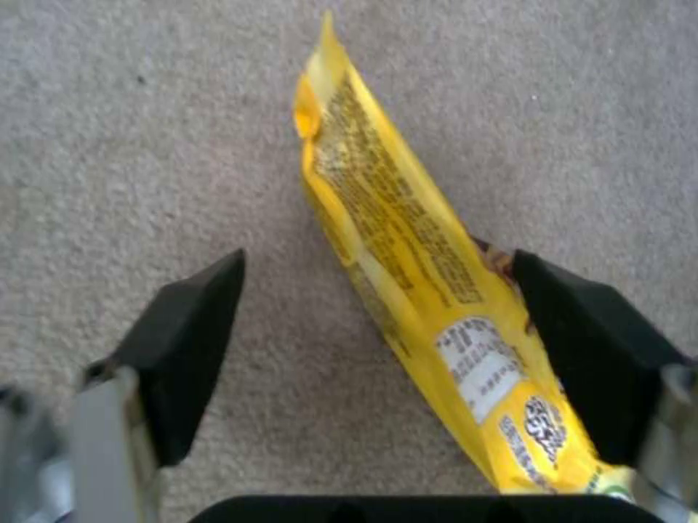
Q: Is it the case that the surface at (406, 114) is closer to the camera than the surface at (375, 188)? (Y/N)
A: N.
Q: How far off is the yellow snack packet near (407, 290) from whoever took this picture, in cm? Digits only.
A: 13.0
Q: Report the depth difference of the surface at (579, 112) with respect to the surface at (29, 185). Give it in cm. Digits only.
A: 6.7
Q: Give me the depth of the surface at (470, 334). Give it in cm. Digits only.
A: 13.3
